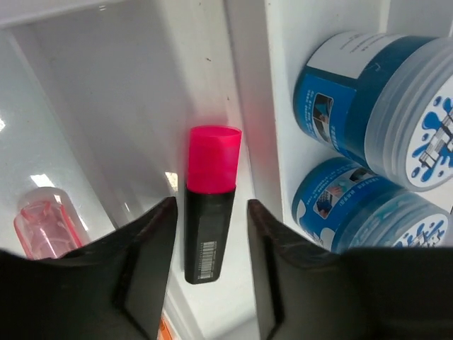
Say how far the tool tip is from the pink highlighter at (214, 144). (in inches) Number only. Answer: 1.4
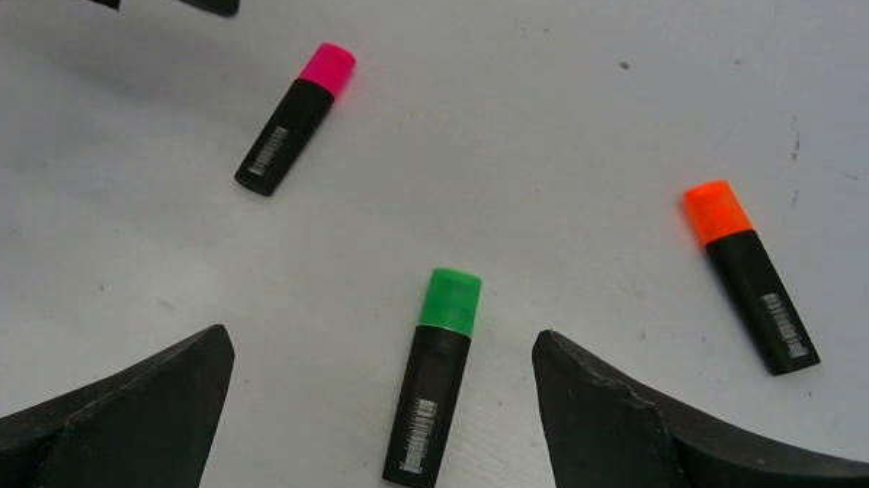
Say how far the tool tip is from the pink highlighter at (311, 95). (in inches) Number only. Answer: 8.9
